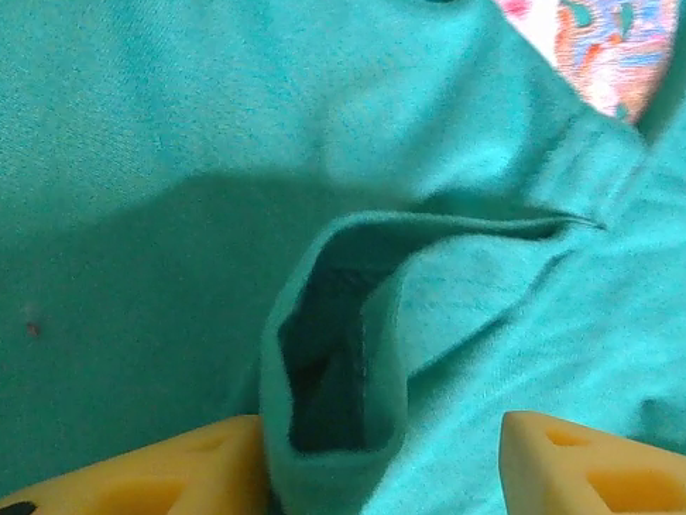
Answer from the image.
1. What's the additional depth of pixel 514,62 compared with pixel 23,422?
Approx. 3.8 centimetres
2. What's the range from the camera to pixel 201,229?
Approx. 10.6 centimetres
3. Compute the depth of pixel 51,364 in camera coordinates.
Approx. 9.6 centimetres
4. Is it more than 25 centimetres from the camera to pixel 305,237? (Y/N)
N
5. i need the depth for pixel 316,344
Approx. 11.1 centimetres
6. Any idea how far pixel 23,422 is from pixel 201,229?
Approx. 4.3 centimetres
